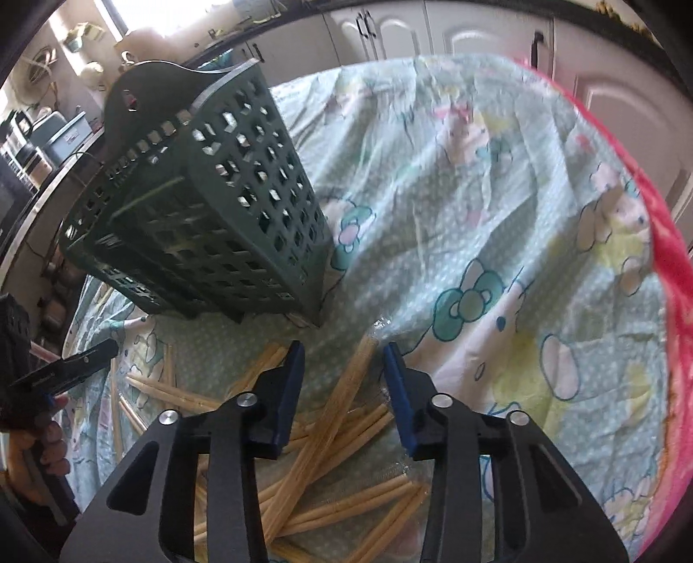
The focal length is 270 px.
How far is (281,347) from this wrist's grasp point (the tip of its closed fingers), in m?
0.039

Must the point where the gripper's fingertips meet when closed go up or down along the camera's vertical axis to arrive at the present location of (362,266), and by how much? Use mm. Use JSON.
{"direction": "up", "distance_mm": 47}

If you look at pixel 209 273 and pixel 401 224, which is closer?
pixel 209 273

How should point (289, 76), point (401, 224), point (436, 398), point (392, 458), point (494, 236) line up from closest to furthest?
point (436, 398) → point (392, 458) → point (494, 236) → point (401, 224) → point (289, 76)

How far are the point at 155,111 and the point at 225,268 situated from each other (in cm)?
10.8

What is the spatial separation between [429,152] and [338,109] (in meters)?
0.144

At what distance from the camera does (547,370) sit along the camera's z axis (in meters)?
0.099

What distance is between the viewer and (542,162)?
15.4 centimetres

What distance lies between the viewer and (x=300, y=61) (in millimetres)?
1001

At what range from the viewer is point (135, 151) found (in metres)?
0.122

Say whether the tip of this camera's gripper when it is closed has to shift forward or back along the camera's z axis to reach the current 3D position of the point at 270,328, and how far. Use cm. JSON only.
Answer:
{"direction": "forward", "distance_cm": 2.5}

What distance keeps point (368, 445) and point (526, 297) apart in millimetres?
106

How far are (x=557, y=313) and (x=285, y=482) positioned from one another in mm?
165

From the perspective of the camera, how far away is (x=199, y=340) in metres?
0.167

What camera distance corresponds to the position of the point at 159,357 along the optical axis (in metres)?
0.170

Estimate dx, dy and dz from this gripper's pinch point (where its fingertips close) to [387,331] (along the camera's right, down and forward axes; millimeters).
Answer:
(21, -12, 3)

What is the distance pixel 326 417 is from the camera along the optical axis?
0.114 meters

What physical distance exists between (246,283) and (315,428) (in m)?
0.079

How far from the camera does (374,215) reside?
172mm

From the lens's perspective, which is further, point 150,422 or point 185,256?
point 150,422

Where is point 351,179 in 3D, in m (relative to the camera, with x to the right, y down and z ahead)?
(0.006, -0.081, 0.196)

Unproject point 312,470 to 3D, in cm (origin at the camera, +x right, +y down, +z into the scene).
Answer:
(-1.5, 8.8, 10.2)

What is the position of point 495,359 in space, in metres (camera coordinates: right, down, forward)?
(0.072, 0.035, 0.108)

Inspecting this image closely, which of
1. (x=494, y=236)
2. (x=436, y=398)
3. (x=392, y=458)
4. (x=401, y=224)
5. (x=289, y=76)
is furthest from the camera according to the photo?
(x=289, y=76)

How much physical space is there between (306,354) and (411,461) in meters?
0.077

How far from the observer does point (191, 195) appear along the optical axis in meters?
0.069
